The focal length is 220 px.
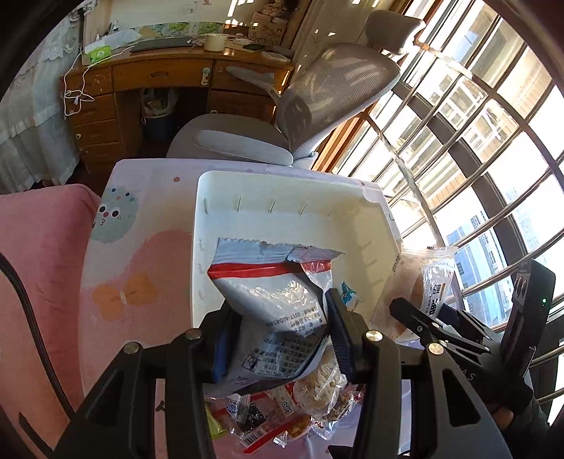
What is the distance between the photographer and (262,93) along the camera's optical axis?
0.824m

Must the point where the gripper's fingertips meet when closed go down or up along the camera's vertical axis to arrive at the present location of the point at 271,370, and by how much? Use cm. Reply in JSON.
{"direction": "down", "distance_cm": 2.2}

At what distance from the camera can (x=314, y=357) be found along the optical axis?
0.299ft

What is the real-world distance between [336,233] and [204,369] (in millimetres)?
382

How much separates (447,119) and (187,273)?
718mm

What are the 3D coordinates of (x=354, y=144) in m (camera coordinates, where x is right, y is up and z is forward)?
(0.306, 0.395, 0.806)

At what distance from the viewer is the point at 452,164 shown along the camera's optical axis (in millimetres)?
413

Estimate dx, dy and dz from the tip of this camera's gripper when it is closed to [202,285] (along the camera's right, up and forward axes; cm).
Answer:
(-10.6, -2.7, 14.5)

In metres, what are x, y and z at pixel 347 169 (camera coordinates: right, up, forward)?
(0.284, 0.298, 0.866)

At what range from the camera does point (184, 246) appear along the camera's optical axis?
0.313m

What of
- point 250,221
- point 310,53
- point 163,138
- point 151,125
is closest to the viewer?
point 250,221

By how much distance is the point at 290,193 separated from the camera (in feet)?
1.166

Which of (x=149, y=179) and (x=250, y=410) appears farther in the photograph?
(x=149, y=179)

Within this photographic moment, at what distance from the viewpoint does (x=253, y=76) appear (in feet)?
2.356

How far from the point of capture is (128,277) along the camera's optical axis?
0.856ft

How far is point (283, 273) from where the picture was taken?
97 mm

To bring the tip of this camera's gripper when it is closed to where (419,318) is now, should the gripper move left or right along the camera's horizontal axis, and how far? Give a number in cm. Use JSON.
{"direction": "right", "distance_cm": 11.0}

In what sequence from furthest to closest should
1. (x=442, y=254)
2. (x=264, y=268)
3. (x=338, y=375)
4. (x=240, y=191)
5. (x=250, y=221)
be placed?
(x=250, y=221)
(x=240, y=191)
(x=338, y=375)
(x=442, y=254)
(x=264, y=268)

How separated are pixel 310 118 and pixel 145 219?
539mm

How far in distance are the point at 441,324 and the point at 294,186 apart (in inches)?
11.15

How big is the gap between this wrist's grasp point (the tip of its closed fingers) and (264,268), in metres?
0.043

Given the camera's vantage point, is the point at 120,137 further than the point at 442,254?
Yes

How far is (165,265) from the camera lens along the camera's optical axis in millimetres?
290

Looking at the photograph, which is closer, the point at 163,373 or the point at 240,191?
the point at 163,373

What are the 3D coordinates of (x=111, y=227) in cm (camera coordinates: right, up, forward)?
(-28.4, 2.0, 28.3)

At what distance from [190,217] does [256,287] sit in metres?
0.293

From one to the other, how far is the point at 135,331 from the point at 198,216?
0.187 metres
